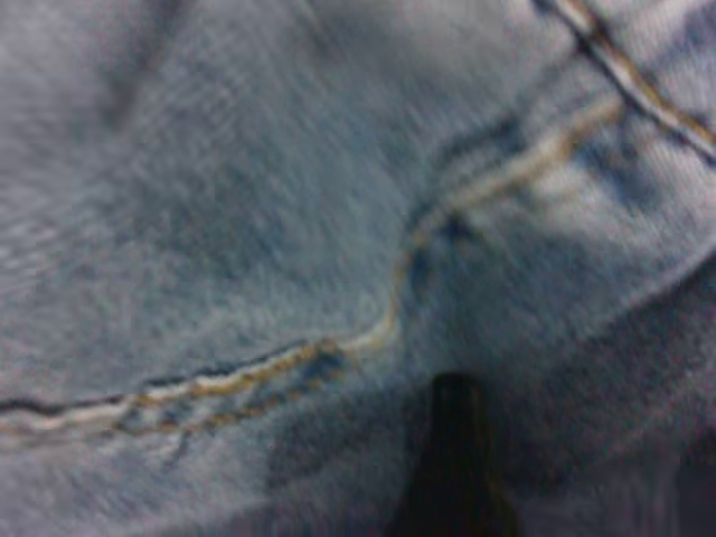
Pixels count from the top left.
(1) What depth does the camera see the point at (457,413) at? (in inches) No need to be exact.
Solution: 4 inches from the camera.
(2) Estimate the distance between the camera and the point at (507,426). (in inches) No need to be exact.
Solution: Roughly 5 inches from the viewpoint.
